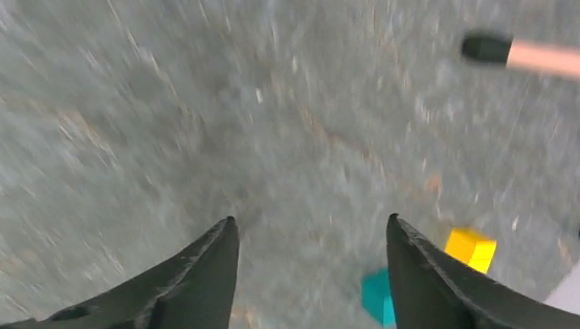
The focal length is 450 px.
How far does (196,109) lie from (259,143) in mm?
38

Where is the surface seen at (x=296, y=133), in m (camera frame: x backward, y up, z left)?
(-0.243, 0.016, -0.004)

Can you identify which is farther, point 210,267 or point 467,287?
point 210,267

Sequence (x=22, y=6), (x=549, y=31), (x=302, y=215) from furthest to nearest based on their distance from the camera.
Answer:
(x=549, y=31) → (x=302, y=215) → (x=22, y=6)

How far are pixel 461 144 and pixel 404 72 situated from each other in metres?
0.080

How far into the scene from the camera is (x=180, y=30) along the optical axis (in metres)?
0.197

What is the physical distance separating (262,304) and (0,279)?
0.133 m

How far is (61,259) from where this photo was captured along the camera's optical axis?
20.4 centimetres

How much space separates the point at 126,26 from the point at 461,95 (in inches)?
8.30

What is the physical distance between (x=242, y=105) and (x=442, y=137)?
0.487ft

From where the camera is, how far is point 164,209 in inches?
8.66

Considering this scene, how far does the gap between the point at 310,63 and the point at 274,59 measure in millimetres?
21

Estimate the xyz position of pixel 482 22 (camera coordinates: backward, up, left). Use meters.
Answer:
(-0.284, 0.091, -0.123)

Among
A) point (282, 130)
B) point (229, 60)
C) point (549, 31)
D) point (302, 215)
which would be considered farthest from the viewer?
point (549, 31)

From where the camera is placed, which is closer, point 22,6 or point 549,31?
point 22,6

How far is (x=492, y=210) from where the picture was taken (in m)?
0.358

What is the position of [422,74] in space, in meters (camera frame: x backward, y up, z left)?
(-0.273, 0.054, -0.081)

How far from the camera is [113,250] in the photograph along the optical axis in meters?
0.214

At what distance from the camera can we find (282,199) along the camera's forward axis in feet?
0.827

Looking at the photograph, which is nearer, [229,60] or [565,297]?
[229,60]

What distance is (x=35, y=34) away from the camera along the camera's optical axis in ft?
0.568

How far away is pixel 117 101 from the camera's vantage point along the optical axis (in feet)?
0.638

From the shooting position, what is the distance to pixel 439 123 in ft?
0.965
